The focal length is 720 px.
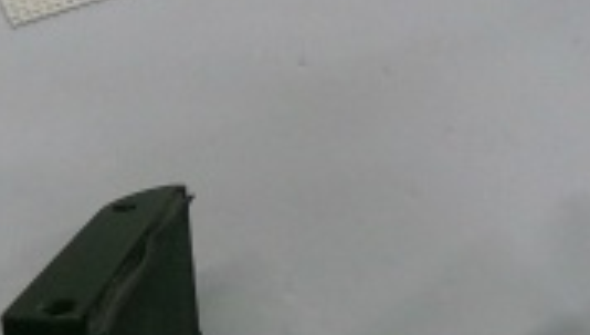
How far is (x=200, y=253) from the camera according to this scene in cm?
11.5

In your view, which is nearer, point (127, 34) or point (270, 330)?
point (270, 330)

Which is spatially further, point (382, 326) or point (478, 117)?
point (478, 117)

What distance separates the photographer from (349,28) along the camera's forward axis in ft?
0.462

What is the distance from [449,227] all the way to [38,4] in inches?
3.42

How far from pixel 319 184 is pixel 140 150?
3.1cm

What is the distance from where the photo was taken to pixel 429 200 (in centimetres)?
11.9

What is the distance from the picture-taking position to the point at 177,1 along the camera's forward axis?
14.4 cm

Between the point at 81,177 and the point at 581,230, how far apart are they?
8.3 centimetres

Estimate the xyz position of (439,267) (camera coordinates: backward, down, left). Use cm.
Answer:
(-11.3, 1.6, -2.3)

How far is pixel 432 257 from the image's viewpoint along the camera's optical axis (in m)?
0.114

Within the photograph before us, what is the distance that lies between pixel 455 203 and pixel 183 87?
0.052 meters

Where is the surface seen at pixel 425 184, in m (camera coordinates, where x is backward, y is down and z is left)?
(-0.121, 0.003, -0.022)

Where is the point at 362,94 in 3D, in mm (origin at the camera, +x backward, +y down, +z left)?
(-132, -13, -13)

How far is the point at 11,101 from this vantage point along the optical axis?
5.17 inches

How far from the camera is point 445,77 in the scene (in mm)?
134

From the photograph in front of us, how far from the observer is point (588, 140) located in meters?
0.126

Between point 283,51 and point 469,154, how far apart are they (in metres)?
0.039

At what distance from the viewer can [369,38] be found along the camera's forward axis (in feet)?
0.457
